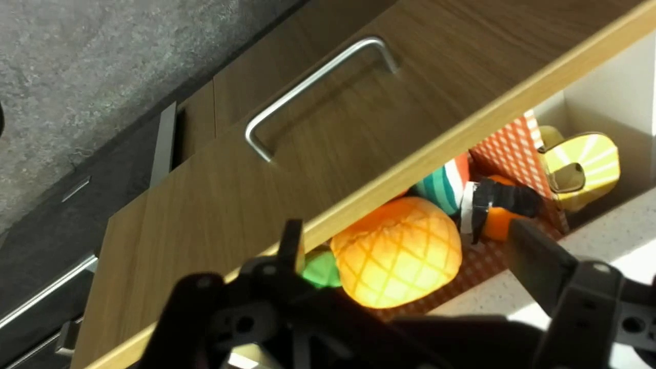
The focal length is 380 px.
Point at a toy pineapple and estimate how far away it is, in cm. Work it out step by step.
Location: (403, 255)
Edge pixels: (340, 282), (455, 225)
Size in pixels = sqrt((455 - 340)^2 + (282 - 225)^2) = 128 px
Real size ≈ 9.8 cm
Distance = focal length * real size / size in pixels = 380 * 9.8 / 128 = 29.1 cm
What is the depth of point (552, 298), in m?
0.13
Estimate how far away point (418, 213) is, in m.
0.28
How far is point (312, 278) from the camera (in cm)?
29.2
